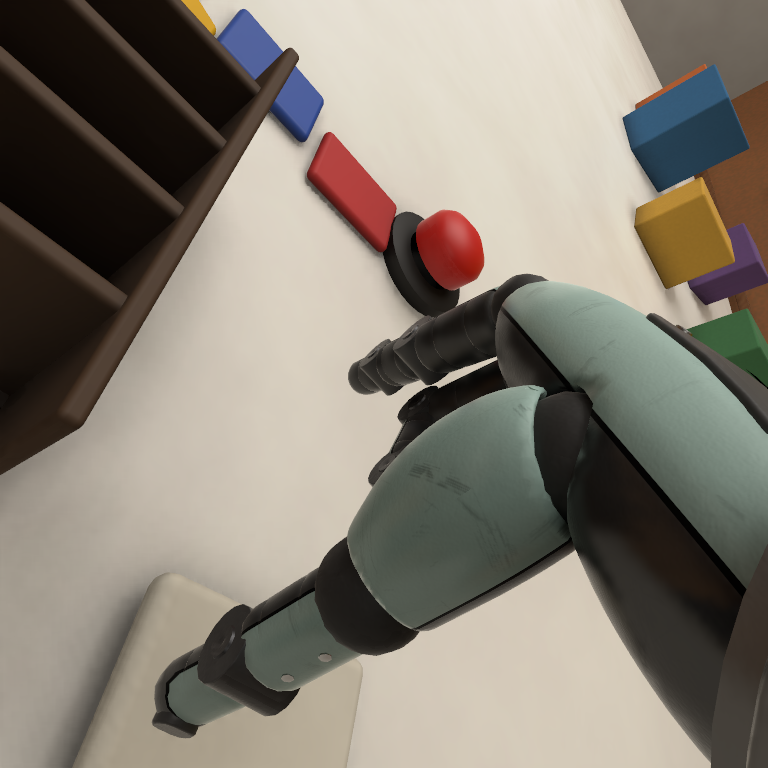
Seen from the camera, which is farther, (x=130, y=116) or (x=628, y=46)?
(x=628, y=46)

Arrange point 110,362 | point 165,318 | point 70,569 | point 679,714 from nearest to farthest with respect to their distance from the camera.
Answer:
1. point 679,714
2. point 110,362
3. point 70,569
4. point 165,318

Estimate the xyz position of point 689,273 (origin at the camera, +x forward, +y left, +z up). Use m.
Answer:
(1.080, -0.553, 0.200)

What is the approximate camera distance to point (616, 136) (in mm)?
1236

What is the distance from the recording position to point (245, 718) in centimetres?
19.7

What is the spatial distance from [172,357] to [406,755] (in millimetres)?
207

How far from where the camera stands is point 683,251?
1062 millimetres

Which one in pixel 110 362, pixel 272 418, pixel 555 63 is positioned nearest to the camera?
pixel 110 362

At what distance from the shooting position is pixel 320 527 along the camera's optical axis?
27.6 cm

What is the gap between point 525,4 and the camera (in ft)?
3.18

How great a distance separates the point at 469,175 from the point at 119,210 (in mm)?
440

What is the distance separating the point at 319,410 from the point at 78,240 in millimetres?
147

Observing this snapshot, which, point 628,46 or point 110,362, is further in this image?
point 628,46

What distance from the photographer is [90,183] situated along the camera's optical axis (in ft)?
0.53

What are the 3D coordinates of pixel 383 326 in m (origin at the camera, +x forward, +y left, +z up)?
(0.367, 0.000, 0.035)

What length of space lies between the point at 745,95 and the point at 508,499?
3019mm

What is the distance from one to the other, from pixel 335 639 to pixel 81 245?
0.14 m

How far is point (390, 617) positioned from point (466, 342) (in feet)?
0.21

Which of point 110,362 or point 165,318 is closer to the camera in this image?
point 110,362

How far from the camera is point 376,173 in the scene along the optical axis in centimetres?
42.1

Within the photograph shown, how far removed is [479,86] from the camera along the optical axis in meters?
0.66

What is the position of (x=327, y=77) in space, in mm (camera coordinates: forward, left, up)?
(411, 39, 211)

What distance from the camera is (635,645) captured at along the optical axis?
2.46 inches
